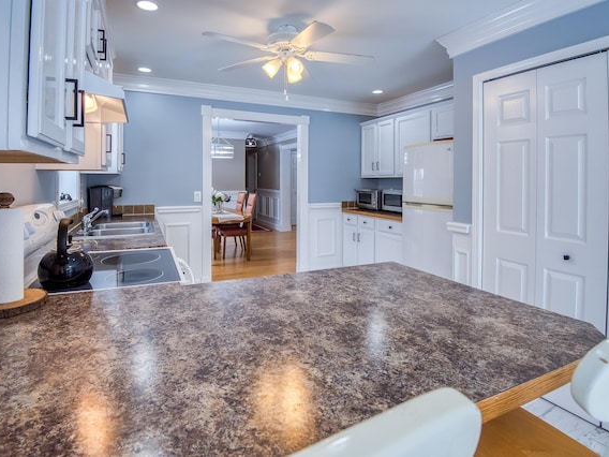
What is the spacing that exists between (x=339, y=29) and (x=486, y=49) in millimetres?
1016

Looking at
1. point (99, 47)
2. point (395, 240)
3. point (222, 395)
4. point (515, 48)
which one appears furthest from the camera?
point (395, 240)

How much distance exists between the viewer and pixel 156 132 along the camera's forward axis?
4122 millimetres

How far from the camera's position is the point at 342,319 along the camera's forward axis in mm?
1059

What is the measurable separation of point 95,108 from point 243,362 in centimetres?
148

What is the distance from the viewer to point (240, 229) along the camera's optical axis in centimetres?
616

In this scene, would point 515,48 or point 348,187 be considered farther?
point 348,187

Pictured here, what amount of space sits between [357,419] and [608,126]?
6.97 feet

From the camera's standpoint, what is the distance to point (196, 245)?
4.35 meters

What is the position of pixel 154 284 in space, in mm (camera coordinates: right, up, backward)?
(-563, -212, -1452)

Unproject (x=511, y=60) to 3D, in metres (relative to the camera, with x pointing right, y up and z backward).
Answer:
(1.32, 1.06, -2.40)

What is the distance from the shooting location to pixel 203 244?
438cm

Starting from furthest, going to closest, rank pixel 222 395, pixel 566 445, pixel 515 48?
1. pixel 515 48
2. pixel 566 445
3. pixel 222 395

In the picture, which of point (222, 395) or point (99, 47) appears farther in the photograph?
point (99, 47)

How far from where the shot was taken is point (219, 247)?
611 centimetres

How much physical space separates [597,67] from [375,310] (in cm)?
188

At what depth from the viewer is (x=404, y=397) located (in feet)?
2.14

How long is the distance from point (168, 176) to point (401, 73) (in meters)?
2.65

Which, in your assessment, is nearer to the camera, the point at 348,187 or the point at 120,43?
the point at 120,43

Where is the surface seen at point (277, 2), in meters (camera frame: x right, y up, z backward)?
(-0.17, 1.37, -2.32)

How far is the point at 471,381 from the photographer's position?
71 cm

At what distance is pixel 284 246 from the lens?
7196 mm

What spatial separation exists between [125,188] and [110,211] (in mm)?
297
